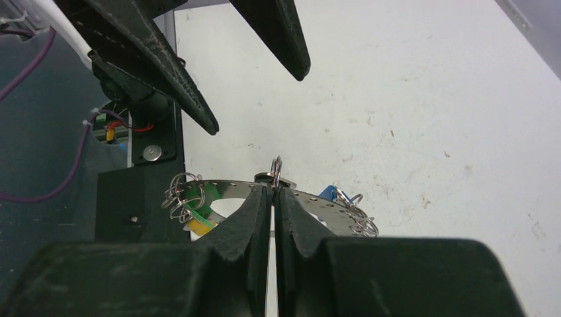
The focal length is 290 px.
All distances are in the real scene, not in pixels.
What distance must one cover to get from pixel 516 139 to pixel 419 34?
0.890 ft

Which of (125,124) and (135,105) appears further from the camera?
(125,124)

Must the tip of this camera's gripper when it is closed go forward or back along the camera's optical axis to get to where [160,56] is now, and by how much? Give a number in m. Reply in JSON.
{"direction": "back", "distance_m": 0.038}

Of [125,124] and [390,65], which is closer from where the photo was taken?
[125,124]

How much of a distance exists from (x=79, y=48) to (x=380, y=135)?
1.480 ft

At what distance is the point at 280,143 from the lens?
475mm

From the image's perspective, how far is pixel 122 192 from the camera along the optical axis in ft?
1.415

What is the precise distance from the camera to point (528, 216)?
1.380 ft

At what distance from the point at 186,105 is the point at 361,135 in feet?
1.308

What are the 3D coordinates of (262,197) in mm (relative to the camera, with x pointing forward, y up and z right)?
(125, -17, -7)

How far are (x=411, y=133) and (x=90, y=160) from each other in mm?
530

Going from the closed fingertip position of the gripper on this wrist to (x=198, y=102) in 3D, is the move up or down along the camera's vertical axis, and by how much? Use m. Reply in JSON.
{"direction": "up", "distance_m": 0.042}

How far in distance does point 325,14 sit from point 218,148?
1.257ft

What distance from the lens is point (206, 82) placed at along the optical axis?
0.532 meters

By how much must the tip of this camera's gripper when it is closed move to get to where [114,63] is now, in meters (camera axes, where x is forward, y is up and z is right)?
(-0.008, 0.065, -0.078)

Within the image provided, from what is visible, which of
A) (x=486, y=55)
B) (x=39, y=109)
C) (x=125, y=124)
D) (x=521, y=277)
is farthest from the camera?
(x=486, y=55)

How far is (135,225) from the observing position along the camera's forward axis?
41.0 centimetres

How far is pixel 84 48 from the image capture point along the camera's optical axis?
356 millimetres

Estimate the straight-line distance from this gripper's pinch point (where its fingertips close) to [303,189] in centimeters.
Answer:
29.4

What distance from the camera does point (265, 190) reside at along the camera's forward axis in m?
0.139

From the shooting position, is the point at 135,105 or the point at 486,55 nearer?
the point at 135,105

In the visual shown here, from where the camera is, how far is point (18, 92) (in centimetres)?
51.9

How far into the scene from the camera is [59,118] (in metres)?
0.495

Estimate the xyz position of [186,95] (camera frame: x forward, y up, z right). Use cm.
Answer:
(11.9, 2.6, -3.8)

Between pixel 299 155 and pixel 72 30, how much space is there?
34.5 cm

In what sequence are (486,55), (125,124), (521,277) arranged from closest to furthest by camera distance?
(521,277) → (125,124) → (486,55)

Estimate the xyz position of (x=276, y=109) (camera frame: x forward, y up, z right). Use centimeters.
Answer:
(50.5, 8.6, -0.3)
